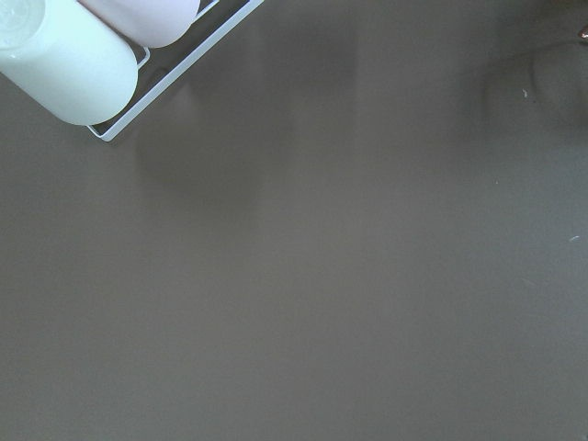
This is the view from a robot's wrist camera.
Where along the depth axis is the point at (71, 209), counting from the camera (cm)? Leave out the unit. 38.9
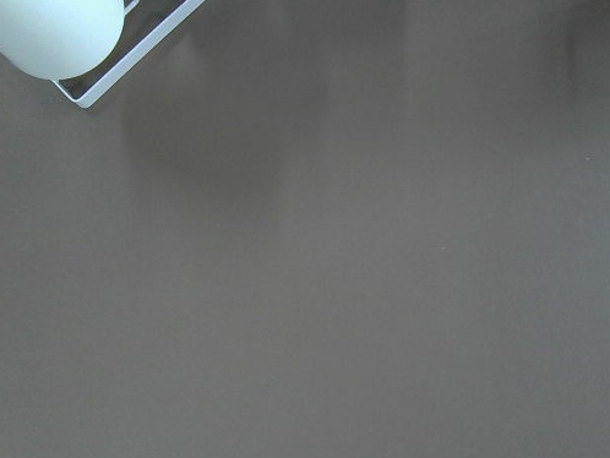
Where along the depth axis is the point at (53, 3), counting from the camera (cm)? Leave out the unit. 29.2
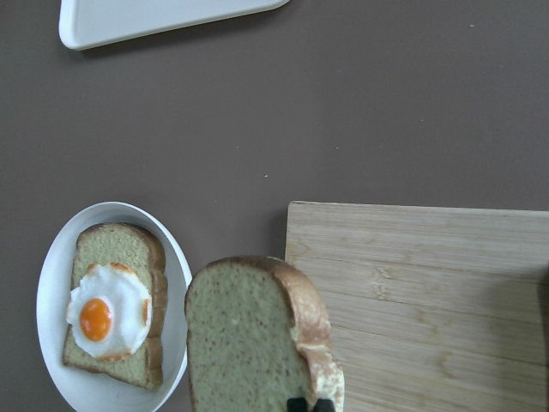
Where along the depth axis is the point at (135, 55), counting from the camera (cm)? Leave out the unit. 41.4
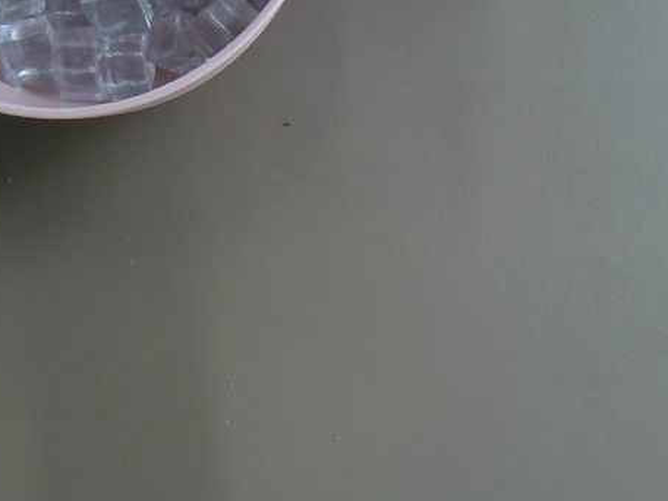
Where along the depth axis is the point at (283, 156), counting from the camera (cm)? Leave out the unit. 33.8
